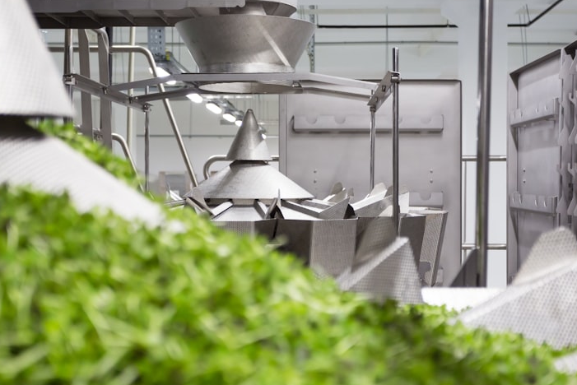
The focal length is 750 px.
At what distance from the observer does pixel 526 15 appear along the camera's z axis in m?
11.3

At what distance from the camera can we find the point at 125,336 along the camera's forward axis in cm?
67

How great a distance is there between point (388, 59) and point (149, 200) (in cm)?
1239

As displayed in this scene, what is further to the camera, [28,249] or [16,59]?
[16,59]

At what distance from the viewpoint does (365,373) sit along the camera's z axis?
71cm

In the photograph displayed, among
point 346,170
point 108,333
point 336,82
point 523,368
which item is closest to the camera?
point 108,333

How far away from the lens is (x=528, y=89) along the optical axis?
518 centimetres

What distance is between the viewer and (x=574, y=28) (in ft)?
37.8

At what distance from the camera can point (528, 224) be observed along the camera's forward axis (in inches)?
202

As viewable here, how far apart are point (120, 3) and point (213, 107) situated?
866cm

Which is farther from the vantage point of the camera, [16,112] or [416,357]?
[16,112]

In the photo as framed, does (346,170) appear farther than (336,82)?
Yes

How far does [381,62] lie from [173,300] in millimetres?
13554

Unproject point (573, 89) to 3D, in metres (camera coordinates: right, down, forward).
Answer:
(1.50, -0.54, 4.02)

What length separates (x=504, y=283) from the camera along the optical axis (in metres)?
6.56

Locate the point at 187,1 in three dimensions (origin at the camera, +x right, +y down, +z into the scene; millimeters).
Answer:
(-286, -540, 2115)

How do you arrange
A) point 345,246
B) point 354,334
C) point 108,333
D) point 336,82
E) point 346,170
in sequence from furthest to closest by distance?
point 346,170 > point 336,82 > point 345,246 > point 354,334 > point 108,333

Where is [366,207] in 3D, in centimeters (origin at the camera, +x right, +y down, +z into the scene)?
(25, 5, 241)

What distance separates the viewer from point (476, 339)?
107 cm

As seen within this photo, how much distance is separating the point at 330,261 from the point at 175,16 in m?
1.12

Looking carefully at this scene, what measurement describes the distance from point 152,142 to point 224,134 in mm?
2089

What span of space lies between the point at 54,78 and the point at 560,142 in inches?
140

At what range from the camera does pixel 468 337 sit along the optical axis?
1058 mm
